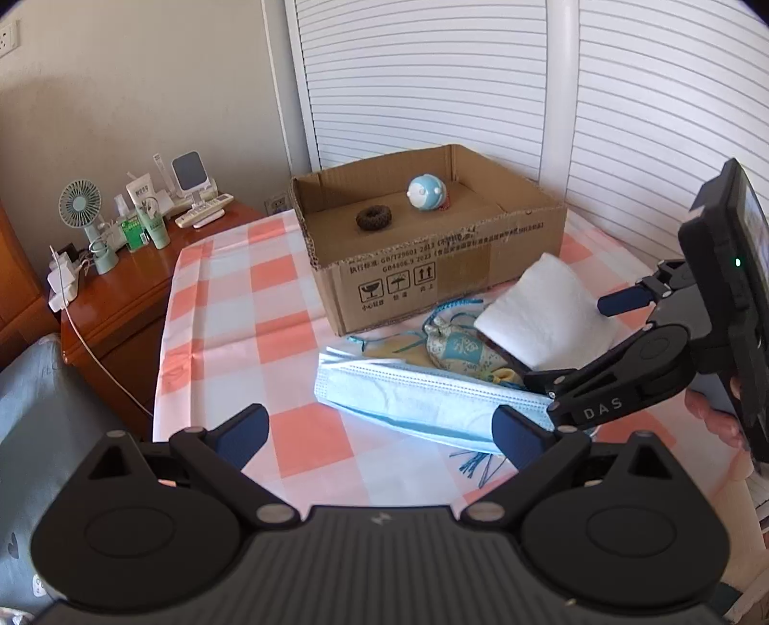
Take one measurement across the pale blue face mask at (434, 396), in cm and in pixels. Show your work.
Actual span ≈ 4.8 cm
Opposite edges: (424, 438), (441, 370)
Apparent span = √((441 - 424)² + (438 - 370)²) = 70 px
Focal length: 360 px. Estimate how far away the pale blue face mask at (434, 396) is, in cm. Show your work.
Distance from the camera = focal length × actual span / apparent span = 360 × 4.8 / 70 = 24.7 cm
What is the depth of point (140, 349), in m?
0.549
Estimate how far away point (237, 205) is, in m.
0.732
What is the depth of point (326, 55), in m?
0.736
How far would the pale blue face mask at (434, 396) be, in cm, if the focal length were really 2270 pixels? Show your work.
Distance from the camera = focal length × actual span / apparent span = 2270 × 4.8 / 70 = 155.7 cm
